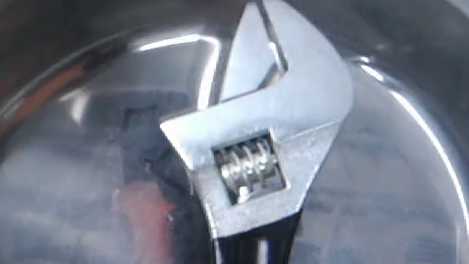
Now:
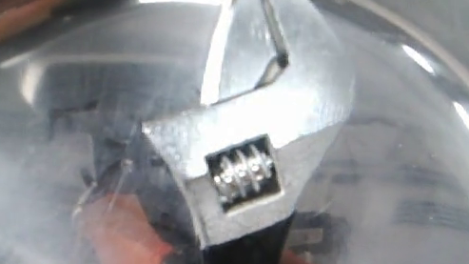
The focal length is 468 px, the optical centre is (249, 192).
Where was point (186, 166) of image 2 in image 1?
moved
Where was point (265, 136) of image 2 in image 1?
moved
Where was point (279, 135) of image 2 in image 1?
moved
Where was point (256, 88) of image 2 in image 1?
moved
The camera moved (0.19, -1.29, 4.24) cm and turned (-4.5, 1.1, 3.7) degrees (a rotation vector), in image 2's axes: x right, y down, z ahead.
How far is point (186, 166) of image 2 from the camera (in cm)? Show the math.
Match in image 1: it moved, so can't triangulate
Depth ≈ 9.7 cm
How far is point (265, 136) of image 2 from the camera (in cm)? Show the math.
Match in image 1: it moved, so can't triangulate
Depth ≈ 10.2 cm
